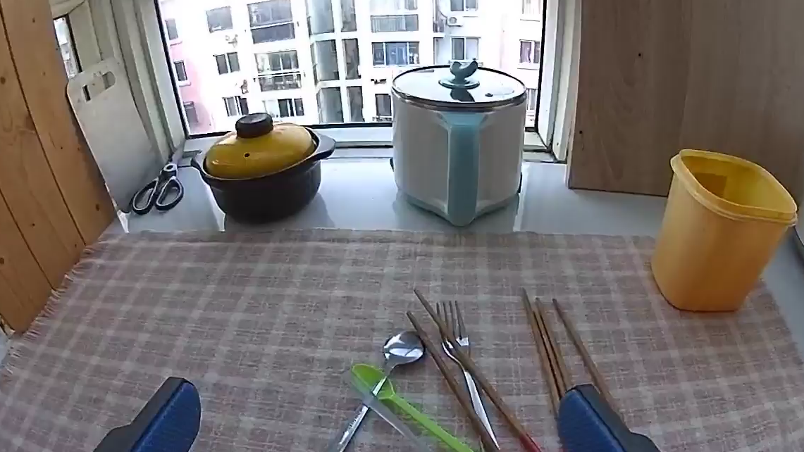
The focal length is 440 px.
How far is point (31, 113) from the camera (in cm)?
40.1
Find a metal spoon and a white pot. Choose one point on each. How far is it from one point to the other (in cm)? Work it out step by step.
Metal spoon: at (402, 349), depth ≈ 37.2 cm
White pot: at (457, 139), depth ≈ 42.3 cm
Difference in the image plane ≈ 20.9 cm
Depth difference = 42.3 − 37.2 = 5.1 cm
Distance = √(difference in the image plane² + depth difference²) = √(20.9² + 5.1²) = 21.5 cm
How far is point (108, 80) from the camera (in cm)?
54.8
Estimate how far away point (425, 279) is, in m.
0.447
